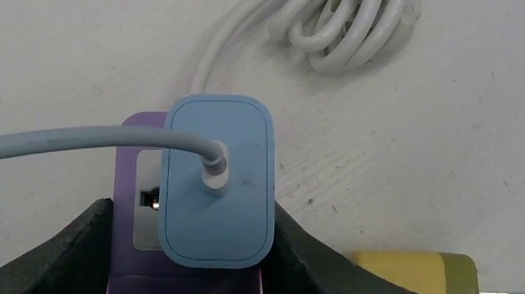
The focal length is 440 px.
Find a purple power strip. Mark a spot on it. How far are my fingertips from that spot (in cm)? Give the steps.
Where the fingertips would meet: pixel (189, 206), depth ≈ 14.8 cm
Purple power strip: pixel (144, 276), depth ≈ 11.9 cm
Ahead = object depth − fingertip depth = 11.9 − 14.8 = -2.9 cm
Right of the fingertips ≈ -1.1 cm
Down from the fingertips ≈ 1.5 cm
Distance = √(ahead² + right² + down²) = √((-2.9)² + (-1.1)² + 1.5²) = 3.4 cm
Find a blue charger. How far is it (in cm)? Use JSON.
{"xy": [209, 230], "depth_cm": 10.1}
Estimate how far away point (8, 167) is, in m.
0.20
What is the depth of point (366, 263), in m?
0.16
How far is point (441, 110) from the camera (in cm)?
20.3
